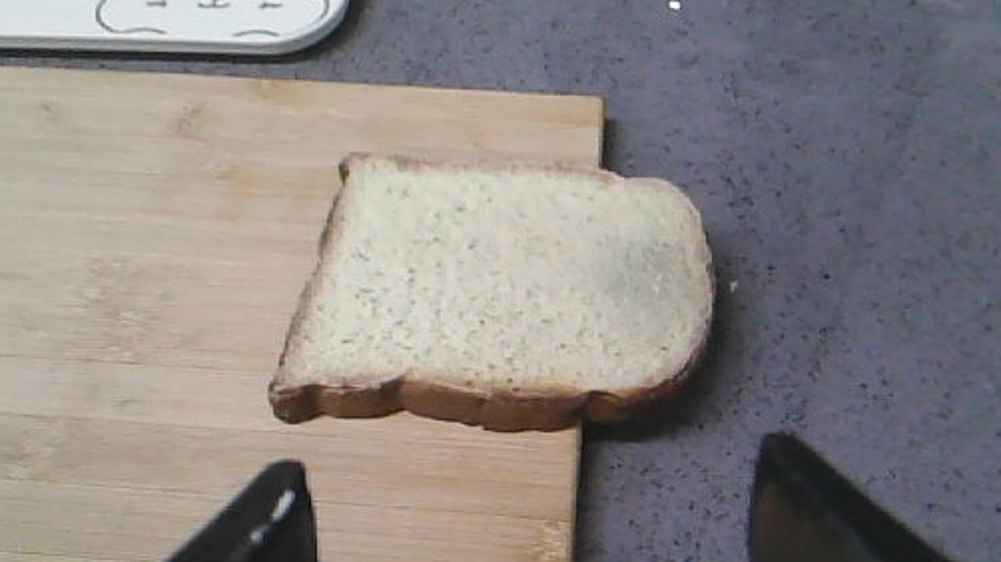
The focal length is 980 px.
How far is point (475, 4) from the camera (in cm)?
49.2
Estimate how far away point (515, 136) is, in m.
0.401
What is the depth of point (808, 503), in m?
0.095
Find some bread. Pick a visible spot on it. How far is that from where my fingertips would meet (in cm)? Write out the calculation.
Where the fingertips would meet: pixel (547, 523), depth ≈ 11.7 cm
Bread: pixel (491, 295), depth ≈ 32.5 cm
Forward = object depth − fingertip depth = 32.5 − 11.7 = 20.8 cm
Right of the fingertips ≈ -1.3 cm
Down from the fingertips ≈ -1.8 cm
Total distance = √(forward² + right² + down²) = √(20.8² + (-1.3)² + (-1.8)²) = 20.9 cm
